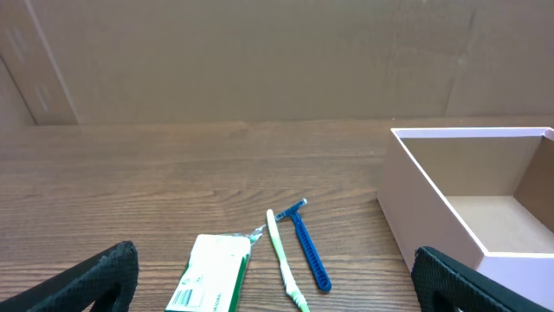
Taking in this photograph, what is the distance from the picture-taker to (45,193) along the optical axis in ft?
1.322

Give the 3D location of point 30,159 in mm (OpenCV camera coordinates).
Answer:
(-436, 3, 491)

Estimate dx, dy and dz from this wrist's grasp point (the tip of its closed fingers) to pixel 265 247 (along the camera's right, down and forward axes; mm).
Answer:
(-13, 66, 217)

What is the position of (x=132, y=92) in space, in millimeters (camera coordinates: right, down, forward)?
(-300, -133, 574)

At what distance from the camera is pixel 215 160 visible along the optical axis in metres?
0.475

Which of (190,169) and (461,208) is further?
(190,169)

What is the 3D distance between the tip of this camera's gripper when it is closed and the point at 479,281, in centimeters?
5.8

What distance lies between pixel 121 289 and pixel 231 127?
51.7cm

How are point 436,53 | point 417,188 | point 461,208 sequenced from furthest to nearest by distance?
point 436,53, point 461,208, point 417,188

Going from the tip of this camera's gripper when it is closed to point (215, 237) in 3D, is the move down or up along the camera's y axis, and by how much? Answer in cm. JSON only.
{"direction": "down", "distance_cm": 4.9}

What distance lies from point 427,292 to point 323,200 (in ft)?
0.963

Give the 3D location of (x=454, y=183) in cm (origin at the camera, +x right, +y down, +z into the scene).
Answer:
(23.4, 3.4, 36.8)

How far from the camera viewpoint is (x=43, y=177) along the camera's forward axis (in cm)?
43.8

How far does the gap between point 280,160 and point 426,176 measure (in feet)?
0.843

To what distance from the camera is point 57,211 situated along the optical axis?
36.7cm

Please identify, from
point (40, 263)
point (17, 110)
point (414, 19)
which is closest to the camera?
point (40, 263)

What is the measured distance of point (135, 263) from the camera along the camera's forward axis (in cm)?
9.5

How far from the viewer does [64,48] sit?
1.726 ft

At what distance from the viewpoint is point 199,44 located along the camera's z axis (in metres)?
0.528

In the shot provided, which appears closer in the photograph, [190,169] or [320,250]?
[320,250]

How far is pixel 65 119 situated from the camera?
1.986 ft

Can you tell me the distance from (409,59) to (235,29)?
343 millimetres

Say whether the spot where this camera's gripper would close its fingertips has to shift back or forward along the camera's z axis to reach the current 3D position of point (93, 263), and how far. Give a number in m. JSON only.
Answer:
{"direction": "back", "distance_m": 0.020}

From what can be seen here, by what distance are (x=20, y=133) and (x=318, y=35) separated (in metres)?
0.641

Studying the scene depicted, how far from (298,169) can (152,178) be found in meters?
0.226

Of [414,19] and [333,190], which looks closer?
[333,190]

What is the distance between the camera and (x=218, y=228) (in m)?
0.339
